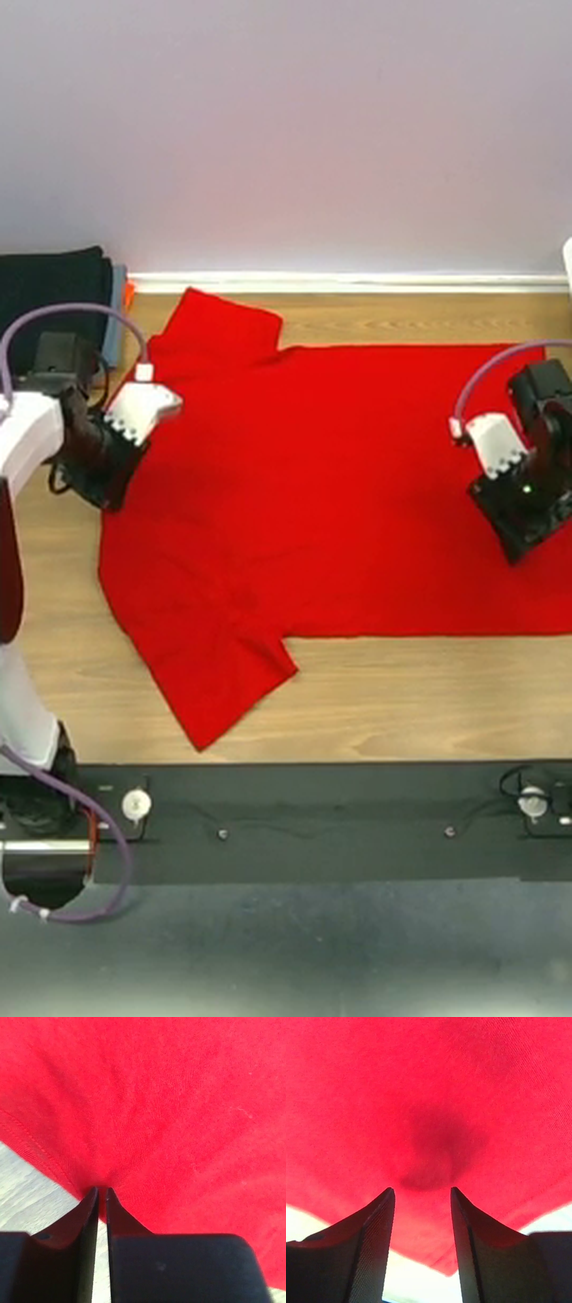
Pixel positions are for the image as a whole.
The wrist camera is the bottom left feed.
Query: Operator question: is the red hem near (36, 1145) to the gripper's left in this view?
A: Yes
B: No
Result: A: Yes
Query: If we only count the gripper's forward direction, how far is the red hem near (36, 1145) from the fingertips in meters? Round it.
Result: 0.02 metres.
